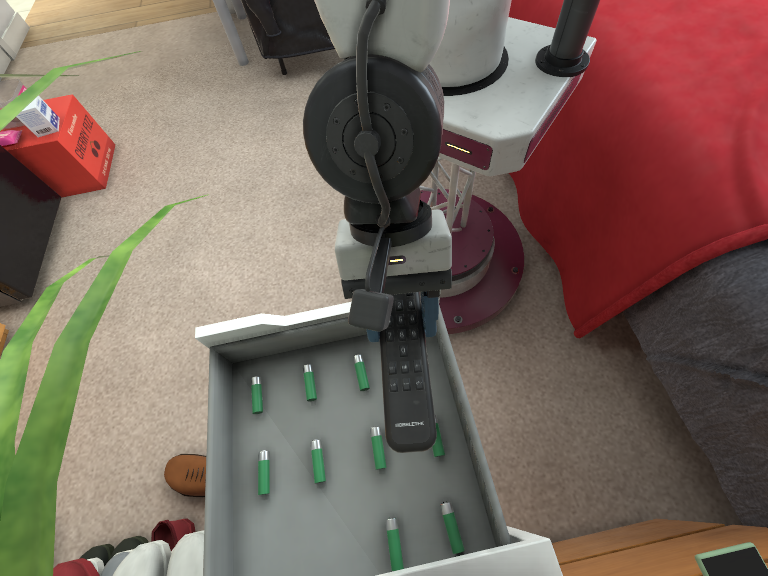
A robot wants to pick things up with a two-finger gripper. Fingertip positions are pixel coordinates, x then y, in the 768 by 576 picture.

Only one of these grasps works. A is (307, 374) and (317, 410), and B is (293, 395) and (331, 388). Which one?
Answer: B

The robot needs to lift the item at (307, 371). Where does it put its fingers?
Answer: [[298, 386], [323, 380]]

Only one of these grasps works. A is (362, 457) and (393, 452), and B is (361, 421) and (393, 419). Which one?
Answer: A

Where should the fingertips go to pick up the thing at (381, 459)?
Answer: [[361, 449], [394, 448]]

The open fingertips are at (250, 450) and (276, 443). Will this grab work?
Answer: No

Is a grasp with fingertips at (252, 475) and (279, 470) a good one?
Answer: Yes

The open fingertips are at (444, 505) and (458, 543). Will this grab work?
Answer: No

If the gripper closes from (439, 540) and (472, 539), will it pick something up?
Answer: Yes

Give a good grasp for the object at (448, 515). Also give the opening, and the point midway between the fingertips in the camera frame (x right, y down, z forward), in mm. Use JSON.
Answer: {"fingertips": [[436, 529], [466, 521]], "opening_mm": 37, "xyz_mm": [78, 274, 441]}

